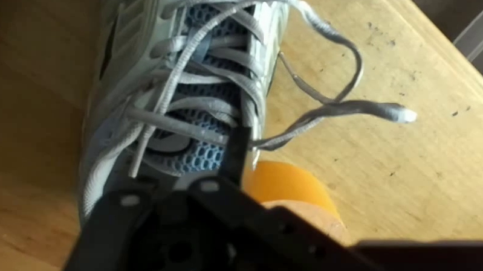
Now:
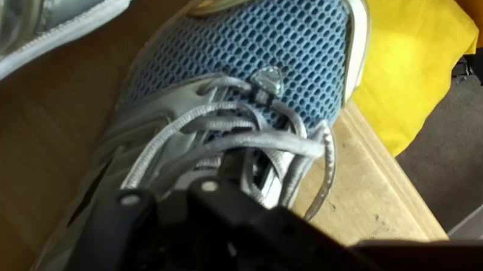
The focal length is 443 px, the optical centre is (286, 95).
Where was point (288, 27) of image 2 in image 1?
out of view
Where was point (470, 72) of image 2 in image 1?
out of view
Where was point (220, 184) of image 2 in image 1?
on the gripper
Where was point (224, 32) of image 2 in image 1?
out of view
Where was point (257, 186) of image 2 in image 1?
[248, 12]
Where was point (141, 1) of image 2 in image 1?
out of view
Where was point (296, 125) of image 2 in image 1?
out of view
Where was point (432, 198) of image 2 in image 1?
[438, 7]
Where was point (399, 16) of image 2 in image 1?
out of view
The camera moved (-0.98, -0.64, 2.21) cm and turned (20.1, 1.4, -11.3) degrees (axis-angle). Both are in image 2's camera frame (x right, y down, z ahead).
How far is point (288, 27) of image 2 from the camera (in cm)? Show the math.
Match in image 1: out of view, so can't triangulate
Estimated depth ≈ 19.5 cm
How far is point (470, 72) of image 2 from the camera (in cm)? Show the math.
Match in image 1: out of view, so can't triangulate
Estimated depth ≈ 103.9 cm
